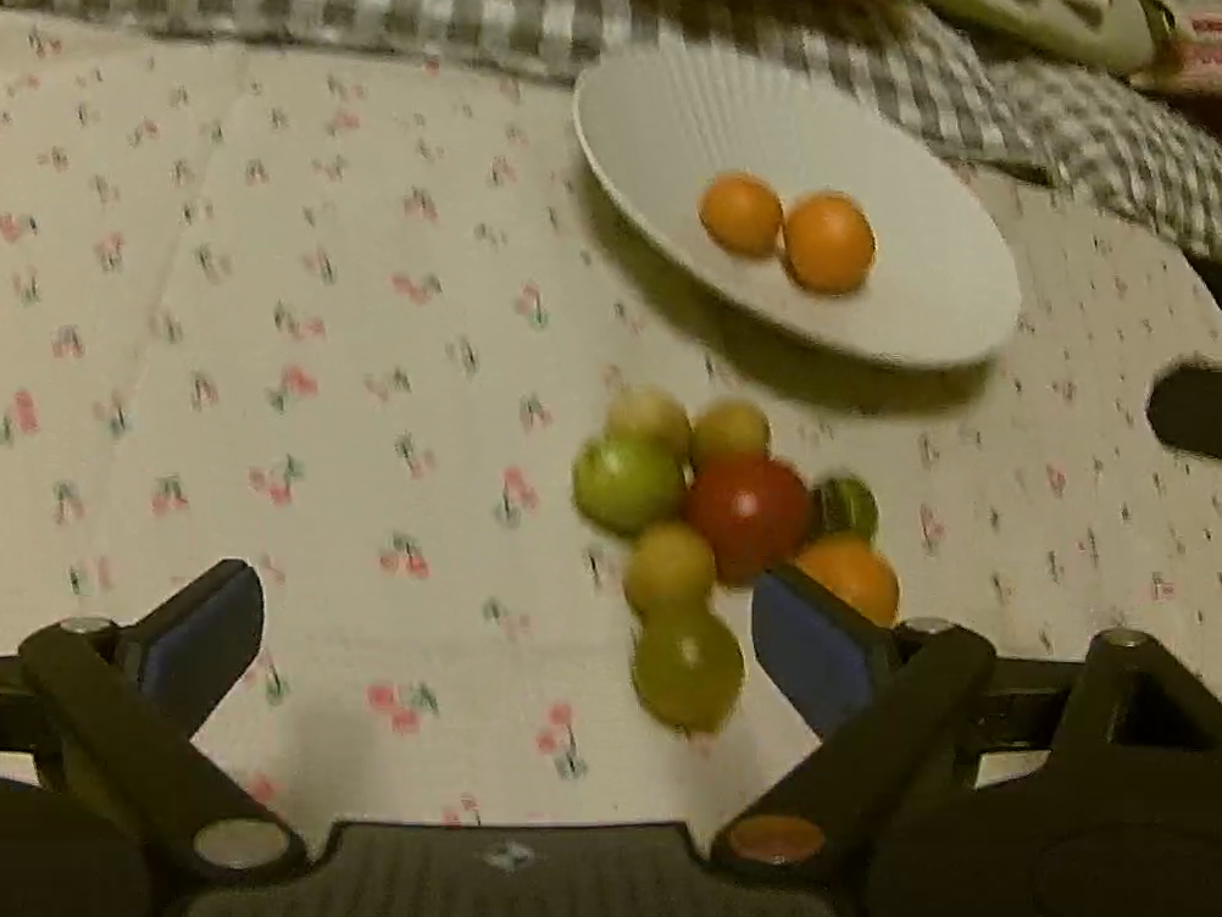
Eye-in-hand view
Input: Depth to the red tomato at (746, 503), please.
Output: 10.0 in
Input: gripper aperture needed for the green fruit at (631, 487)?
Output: 1.3 in
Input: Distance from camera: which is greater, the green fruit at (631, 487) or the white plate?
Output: the white plate
